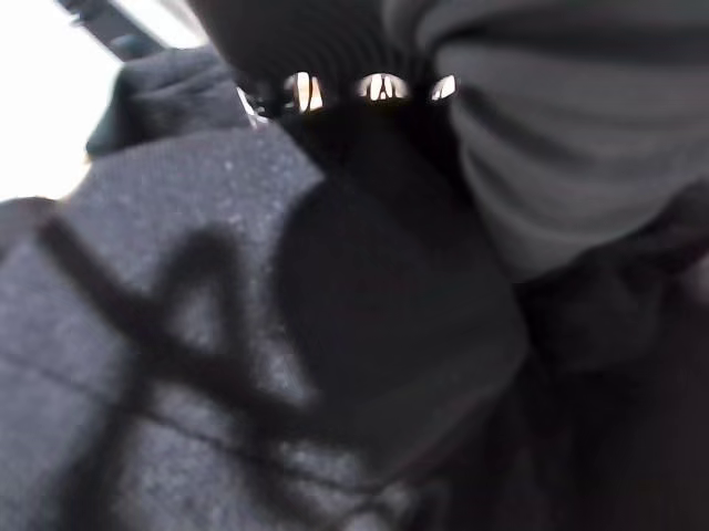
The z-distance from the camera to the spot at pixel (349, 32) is 2.6 in.
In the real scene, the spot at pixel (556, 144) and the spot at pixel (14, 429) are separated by 6.1 in, point to point.
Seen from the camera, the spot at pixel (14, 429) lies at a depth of 3.8 in.
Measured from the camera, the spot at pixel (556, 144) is 2.6 in away.
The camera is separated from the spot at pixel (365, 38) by 2.6 in.
